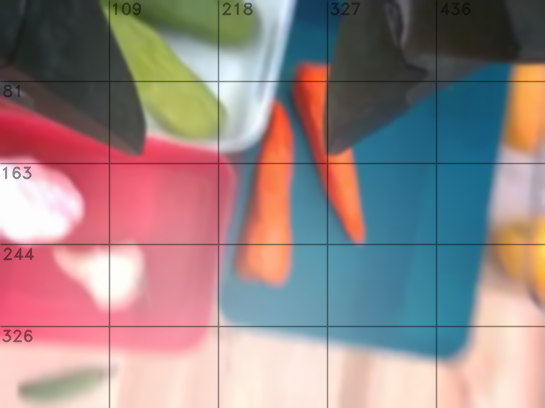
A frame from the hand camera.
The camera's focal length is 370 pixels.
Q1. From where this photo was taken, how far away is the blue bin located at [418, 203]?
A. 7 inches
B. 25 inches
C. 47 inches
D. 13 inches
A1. D

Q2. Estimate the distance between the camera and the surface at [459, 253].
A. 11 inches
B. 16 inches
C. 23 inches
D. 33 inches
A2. A

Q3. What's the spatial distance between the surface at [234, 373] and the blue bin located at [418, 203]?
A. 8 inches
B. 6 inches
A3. A

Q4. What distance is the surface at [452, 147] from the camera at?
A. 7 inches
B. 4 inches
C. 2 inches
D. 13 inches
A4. D

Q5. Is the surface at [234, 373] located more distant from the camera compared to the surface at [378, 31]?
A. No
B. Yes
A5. B

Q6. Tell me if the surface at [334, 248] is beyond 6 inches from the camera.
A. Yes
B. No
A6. A

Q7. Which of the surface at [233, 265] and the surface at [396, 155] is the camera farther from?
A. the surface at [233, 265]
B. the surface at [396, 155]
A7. B

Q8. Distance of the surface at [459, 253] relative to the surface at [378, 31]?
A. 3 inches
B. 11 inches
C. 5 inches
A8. B

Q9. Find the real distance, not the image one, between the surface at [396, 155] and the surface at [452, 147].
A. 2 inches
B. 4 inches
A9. A

